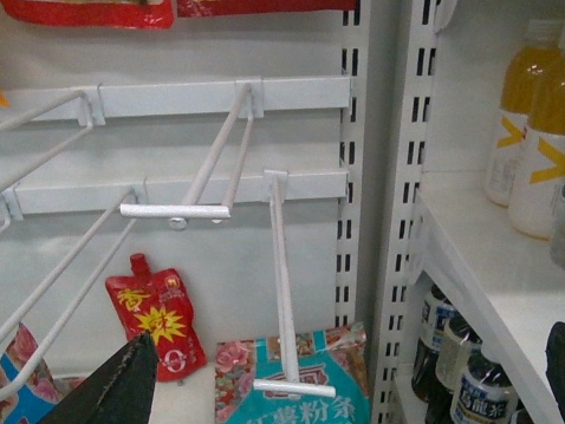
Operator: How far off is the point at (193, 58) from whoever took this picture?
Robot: 471 mm.
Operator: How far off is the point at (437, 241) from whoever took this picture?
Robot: 480 mm.
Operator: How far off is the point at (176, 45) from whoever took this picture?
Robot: 466 mm.
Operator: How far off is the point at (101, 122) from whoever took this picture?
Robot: 475 mm.
